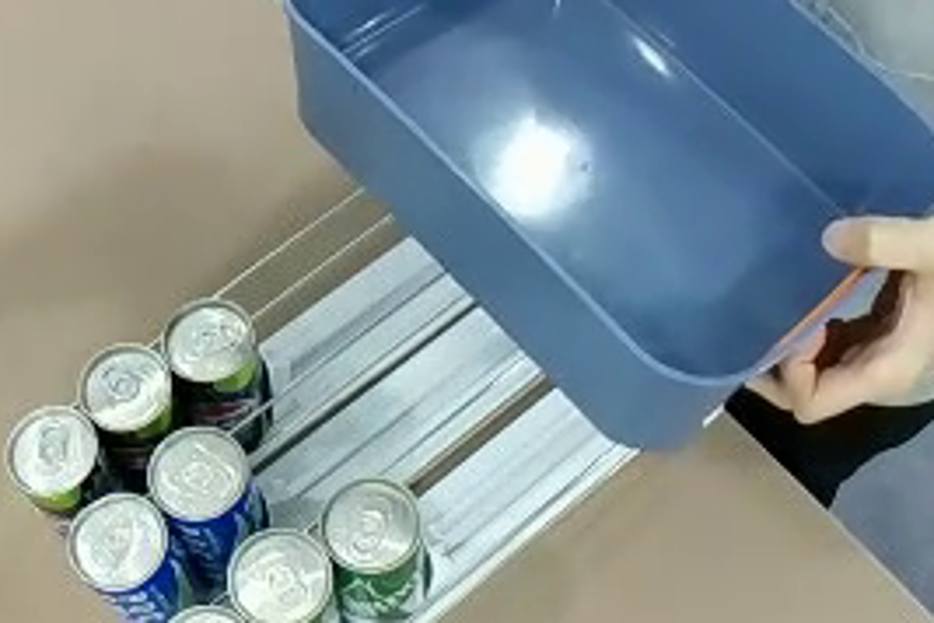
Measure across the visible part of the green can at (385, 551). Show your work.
Physical size ~ 4.7 cm
Opposite edges: (333, 563), (425, 543)
Apparent size = sqrt((425 - 333)**2 + (563 - 543)**2) = 94 px
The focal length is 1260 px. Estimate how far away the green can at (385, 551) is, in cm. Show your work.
Distance from the camera = focal length * physical size / apparent size = 1260 * 4.7 / 94 = 63.0 cm
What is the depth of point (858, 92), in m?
0.565
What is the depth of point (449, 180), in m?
0.530
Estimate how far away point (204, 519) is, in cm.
62.3
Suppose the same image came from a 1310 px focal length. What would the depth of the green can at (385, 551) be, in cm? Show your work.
Distance from the camera = focal length * physical size / apparent size = 1310 * 4.7 / 94 = 65.5 cm
